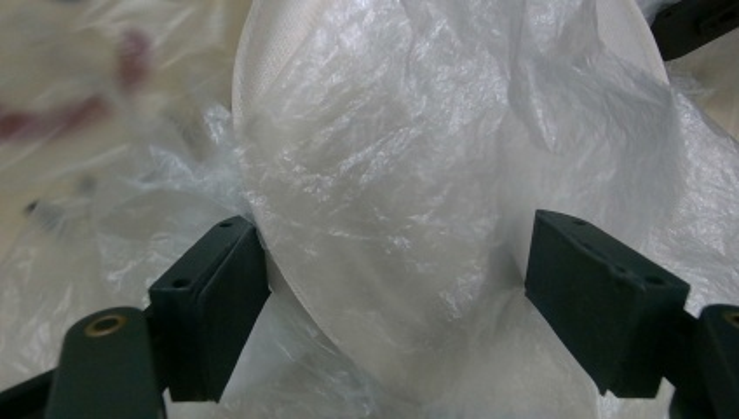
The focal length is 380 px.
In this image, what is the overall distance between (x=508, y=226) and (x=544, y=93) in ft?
0.214

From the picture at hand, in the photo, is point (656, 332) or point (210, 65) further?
point (210, 65)

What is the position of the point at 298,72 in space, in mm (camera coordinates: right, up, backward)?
(-24, 46, -126)

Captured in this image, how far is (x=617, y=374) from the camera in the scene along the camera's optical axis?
0.222 feet

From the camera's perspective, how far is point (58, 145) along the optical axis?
0.184 m

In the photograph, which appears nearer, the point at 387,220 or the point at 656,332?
the point at 656,332

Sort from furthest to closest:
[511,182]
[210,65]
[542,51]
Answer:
[210,65]
[542,51]
[511,182]

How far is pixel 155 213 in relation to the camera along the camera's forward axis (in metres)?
0.155

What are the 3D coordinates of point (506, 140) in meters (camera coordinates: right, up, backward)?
(0.051, 0.026, -0.142)

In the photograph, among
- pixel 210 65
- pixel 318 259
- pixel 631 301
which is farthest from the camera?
pixel 210 65

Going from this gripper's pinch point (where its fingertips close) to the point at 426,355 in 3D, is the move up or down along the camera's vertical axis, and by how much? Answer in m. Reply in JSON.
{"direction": "down", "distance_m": 0.034}

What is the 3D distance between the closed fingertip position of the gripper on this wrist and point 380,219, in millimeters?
10

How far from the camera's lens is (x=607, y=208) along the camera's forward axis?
0.142m

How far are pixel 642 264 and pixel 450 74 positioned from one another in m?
0.103

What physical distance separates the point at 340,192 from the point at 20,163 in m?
0.171

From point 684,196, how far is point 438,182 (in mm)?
107

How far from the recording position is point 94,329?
62 millimetres

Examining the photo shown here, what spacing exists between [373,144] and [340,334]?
6.2 cm

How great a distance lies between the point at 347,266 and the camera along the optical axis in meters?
0.112

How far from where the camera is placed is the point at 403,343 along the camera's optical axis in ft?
0.351

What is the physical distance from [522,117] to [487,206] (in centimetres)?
4.4

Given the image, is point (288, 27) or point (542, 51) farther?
point (542, 51)

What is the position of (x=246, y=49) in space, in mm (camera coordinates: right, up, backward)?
(-39, 51, -119)

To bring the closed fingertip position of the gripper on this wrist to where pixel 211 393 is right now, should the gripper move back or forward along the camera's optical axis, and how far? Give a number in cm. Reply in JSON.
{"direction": "back", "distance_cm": 4.3}

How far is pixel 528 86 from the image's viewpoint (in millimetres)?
155

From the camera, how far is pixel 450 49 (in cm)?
15.1

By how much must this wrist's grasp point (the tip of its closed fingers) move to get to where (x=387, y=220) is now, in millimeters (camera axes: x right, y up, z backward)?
(-4, 4, -7)
